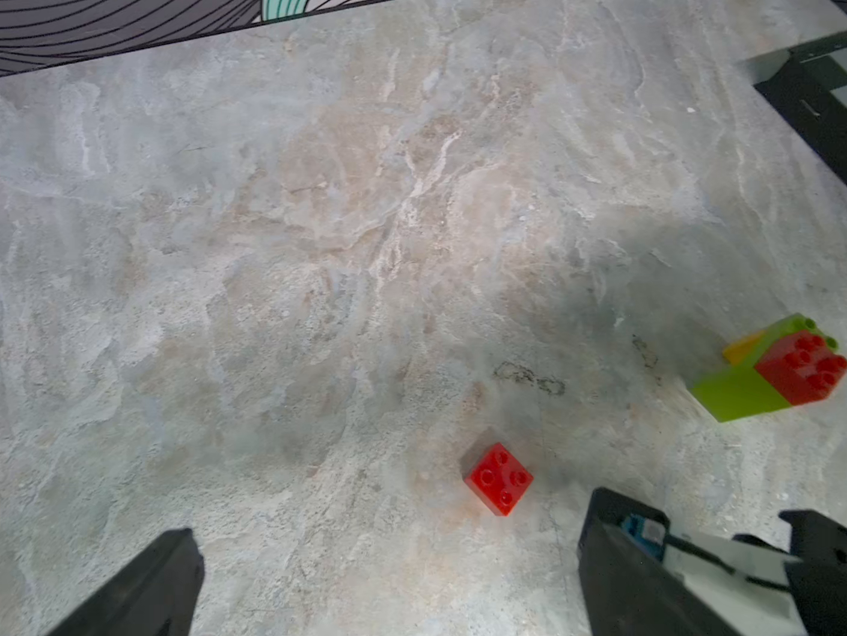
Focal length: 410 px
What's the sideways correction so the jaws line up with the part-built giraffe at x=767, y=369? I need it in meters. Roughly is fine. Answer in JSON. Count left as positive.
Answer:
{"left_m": -0.25}
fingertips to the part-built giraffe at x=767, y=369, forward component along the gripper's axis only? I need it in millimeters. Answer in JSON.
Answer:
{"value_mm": 158}
